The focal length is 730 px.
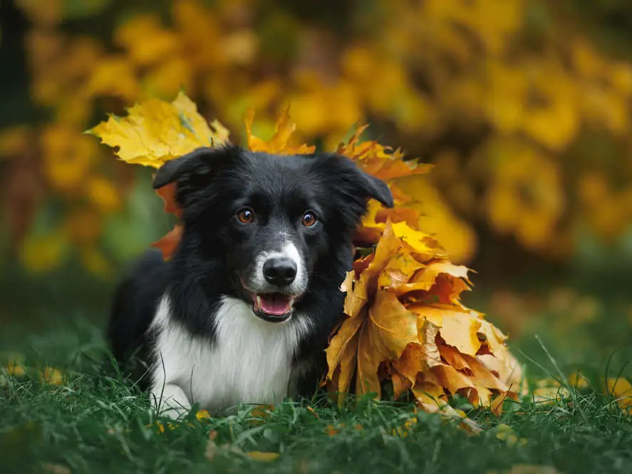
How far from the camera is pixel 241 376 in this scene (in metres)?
3.16

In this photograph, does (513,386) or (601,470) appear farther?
(513,386)

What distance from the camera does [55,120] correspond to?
17.9 feet

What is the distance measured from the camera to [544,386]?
3.63 meters

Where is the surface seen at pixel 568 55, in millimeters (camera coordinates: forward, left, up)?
(5931, -2032, 1464)

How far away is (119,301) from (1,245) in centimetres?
236

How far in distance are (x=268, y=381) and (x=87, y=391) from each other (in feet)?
2.50

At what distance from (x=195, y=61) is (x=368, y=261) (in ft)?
8.66

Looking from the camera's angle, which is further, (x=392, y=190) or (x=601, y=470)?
(x=392, y=190)

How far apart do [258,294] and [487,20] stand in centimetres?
302

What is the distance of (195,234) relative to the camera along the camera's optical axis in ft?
10.8

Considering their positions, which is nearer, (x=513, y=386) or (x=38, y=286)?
(x=513, y=386)

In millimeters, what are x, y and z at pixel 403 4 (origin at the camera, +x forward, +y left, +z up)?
(5288, -632, 1675)

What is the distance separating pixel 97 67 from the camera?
5238mm

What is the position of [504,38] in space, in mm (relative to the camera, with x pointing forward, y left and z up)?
(5578, -1432, 1509)

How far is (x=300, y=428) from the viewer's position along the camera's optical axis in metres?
2.77

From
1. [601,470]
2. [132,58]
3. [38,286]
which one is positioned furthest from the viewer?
[38,286]

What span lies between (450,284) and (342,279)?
477 millimetres

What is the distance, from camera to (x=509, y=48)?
19.2 ft

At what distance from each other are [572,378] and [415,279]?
46.2 inches

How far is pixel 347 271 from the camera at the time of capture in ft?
10.6

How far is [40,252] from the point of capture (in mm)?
5643

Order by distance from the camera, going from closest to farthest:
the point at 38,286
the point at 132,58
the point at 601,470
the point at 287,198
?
the point at 601,470, the point at 287,198, the point at 132,58, the point at 38,286
